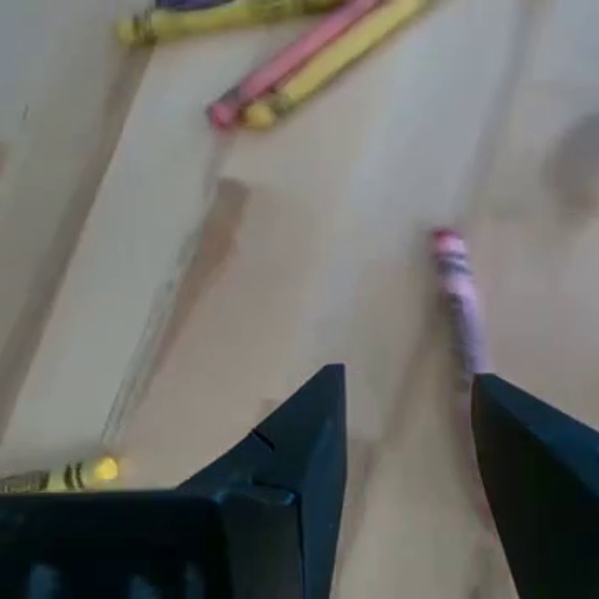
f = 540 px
Taking image rows numbered from the top, is the row of the pink crayon at pixel (265, 77) minus the row of the yellow crayon at pixel (87, 475) positive or negative?
negative

Which side of the image has the yellow crayon at pixel (87, 475) in it, left or right?
left

Would the claim 'the yellow crayon at pixel (87, 475) sits to the left of the pink crayon at pixel (265, 77) from the camera's view' be accurate?
yes

